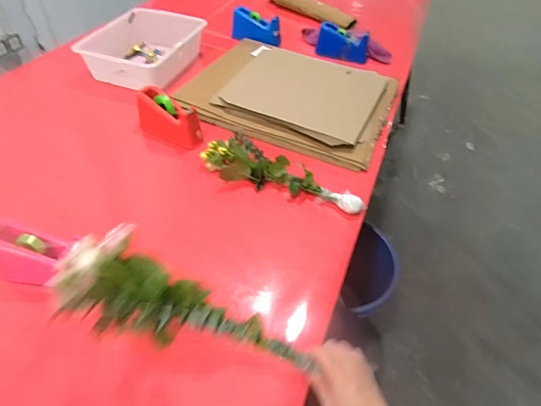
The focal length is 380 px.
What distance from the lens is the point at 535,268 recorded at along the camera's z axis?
5.790 feet

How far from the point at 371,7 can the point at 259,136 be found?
1631 millimetres

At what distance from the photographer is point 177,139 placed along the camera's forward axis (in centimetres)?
102.7

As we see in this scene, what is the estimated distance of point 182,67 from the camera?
4.424 feet

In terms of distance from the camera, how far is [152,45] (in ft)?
4.78

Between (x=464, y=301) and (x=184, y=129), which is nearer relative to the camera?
(x=184, y=129)

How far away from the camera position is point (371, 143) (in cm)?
108.9

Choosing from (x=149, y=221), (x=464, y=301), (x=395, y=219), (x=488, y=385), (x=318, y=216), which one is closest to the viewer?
(x=149, y=221)

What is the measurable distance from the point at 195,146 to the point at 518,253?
5.474 feet

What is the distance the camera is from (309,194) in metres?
0.95

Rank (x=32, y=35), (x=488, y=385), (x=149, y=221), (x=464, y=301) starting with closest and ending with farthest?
(x=149, y=221)
(x=488, y=385)
(x=464, y=301)
(x=32, y=35)

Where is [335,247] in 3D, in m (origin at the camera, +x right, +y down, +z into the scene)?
(0.147, 0.100, 0.851)

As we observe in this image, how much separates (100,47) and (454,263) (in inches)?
64.21

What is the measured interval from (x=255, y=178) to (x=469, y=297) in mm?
1142

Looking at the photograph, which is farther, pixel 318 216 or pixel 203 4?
pixel 203 4

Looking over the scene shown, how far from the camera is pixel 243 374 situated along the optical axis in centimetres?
65.1

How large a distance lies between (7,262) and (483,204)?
6.816 ft

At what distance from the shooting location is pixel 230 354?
0.68 metres

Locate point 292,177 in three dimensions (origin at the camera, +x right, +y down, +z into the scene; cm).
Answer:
(5.5, -6.4, 94.2)

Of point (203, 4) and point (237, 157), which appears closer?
point (237, 157)

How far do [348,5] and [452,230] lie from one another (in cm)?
147.6

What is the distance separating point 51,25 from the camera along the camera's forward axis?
2.17 metres

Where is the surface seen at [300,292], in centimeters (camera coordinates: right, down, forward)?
(6.1, 18.1, 75.8)
